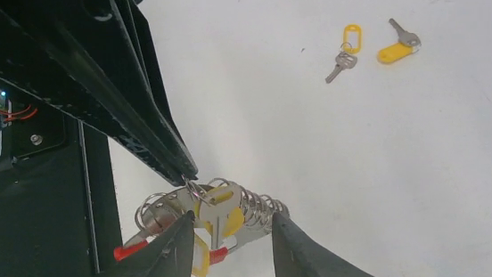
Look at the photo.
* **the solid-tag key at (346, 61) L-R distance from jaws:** 141 millimeters right
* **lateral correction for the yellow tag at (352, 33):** 154 millimeters right
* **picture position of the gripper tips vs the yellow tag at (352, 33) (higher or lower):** lower
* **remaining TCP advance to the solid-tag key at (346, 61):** 314 millimeters
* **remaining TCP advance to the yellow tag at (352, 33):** 357 millimeters
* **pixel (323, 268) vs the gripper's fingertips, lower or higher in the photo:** lower
